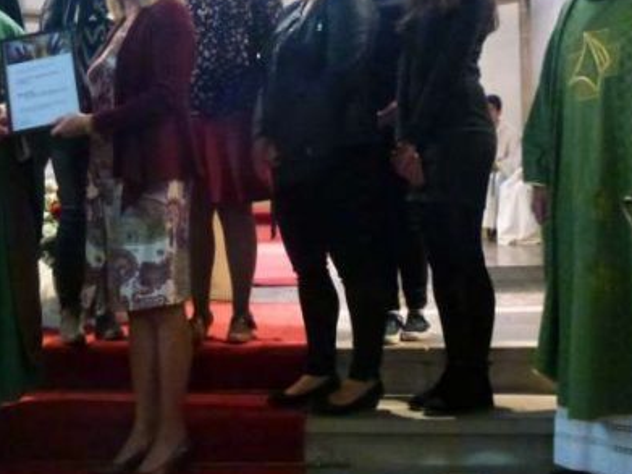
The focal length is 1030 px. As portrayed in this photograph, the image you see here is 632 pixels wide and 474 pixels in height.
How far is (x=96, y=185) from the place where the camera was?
2.91 metres

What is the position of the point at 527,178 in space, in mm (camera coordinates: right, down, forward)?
(591, -163, 2864)

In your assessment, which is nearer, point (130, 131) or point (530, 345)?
point (130, 131)

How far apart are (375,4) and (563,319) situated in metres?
1.11

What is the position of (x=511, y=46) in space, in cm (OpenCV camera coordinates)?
(224, -218, 1166)

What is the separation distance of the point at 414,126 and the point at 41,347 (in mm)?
1256

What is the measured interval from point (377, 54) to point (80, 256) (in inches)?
45.1

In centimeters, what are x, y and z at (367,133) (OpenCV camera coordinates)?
(15, -30, 294)

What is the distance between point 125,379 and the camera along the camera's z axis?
3357mm

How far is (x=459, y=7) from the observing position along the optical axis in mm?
2838

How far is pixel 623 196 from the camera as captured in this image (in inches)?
102

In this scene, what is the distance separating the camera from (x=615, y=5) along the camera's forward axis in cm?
262

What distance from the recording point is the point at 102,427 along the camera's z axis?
124 inches

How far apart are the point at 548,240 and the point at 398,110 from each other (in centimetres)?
57

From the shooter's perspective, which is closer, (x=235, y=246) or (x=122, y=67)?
(x=122, y=67)

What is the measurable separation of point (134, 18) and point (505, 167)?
728 centimetres

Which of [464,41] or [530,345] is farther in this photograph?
[530,345]

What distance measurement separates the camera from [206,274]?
11.0 feet

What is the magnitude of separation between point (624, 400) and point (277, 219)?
1.10 m

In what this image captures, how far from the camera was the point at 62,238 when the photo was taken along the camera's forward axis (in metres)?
3.27

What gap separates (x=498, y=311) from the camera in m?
4.34
